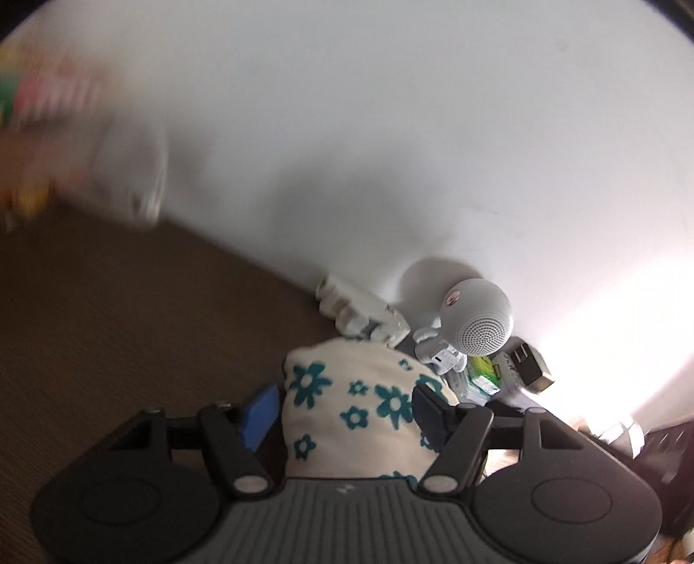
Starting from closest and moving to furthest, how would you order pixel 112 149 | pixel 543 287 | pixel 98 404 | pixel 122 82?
pixel 98 404 < pixel 122 82 < pixel 112 149 < pixel 543 287

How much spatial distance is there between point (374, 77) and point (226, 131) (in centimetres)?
13.0

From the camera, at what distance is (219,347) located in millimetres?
219

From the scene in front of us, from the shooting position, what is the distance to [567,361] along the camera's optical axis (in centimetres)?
43.8

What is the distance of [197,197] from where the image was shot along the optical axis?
261 millimetres

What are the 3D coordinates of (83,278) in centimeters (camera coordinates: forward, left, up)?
(17.1, 18.9, 2.4)

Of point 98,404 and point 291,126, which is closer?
point 98,404

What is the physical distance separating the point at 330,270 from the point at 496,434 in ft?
0.841

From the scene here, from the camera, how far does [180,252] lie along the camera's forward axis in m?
0.252

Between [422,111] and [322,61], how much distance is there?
3.59 inches

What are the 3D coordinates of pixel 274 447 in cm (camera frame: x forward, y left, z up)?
(19.0, 4.7, -8.7)

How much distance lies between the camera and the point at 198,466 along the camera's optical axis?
5.88 inches

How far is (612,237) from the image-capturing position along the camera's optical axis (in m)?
0.295

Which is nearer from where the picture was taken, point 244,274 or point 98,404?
point 98,404

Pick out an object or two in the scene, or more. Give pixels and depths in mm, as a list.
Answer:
- brown wooden table (130,330): 178 mm

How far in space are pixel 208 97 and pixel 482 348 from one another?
1.118 feet

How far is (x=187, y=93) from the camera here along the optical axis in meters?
0.199

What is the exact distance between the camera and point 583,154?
9.25 inches
